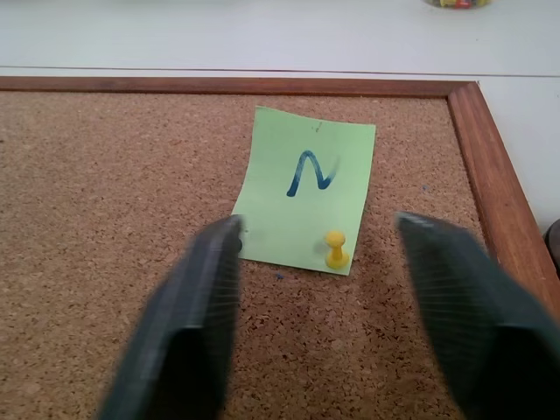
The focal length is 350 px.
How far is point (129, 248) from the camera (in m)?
0.134
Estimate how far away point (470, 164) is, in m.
0.151
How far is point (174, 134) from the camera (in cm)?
18.6
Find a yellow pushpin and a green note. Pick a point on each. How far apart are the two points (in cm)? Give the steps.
Yellow pushpin: at (337, 258), depth ≈ 11.9 cm
Green note: at (290, 214), depth ≈ 13.9 cm
Offset in the image plane ≈ 2.1 cm
Depth offset = 13.9 − 11.9 = 2.0 cm
Distance = √(offset in the image plane² + depth offset²) = √(2.1² + 2.0²) = 2.9 cm
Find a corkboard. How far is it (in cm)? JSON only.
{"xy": [111, 178], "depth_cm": 16.4}
